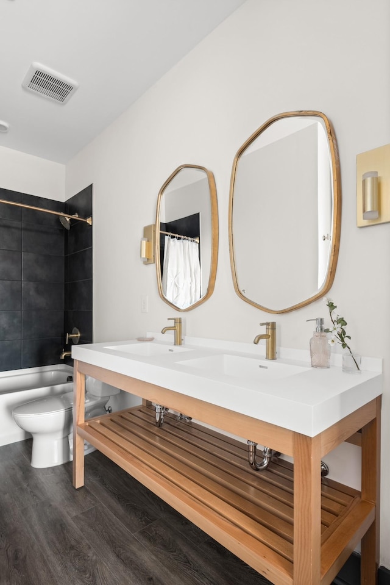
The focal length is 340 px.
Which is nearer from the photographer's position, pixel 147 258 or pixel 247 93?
pixel 247 93

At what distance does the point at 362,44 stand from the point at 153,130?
134cm

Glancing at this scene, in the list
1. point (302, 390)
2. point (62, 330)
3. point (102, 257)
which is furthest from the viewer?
point (62, 330)

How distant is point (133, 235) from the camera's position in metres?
2.38

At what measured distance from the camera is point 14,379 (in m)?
2.97

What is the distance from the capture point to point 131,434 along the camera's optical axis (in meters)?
1.67

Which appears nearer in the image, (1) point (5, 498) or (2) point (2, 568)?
(2) point (2, 568)

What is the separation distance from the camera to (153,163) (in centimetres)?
218

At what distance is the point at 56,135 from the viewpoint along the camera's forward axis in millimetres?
2811

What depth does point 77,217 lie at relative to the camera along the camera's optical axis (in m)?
3.00

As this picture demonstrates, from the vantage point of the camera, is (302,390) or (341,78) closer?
(302,390)

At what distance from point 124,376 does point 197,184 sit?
107 cm

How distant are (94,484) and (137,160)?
6.74 feet

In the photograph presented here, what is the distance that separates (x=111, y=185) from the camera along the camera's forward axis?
2.63m

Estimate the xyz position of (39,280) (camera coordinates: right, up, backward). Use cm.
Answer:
(-149, 11, -323)

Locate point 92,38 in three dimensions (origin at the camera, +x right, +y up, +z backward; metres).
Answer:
(-0.55, 1.38, -1.82)

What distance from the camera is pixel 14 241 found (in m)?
3.06

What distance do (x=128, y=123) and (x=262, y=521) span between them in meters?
2.50

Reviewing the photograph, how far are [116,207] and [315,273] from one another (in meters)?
1.76

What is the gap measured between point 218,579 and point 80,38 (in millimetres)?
2606

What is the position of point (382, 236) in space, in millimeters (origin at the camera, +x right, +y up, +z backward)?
(627, 188, -1122)

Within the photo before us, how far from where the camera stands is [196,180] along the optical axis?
6.02 ft

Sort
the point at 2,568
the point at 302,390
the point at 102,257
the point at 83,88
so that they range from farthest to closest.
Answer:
the point at 102,257, the point at 83,88, the point at 2,568, the point at 302,390
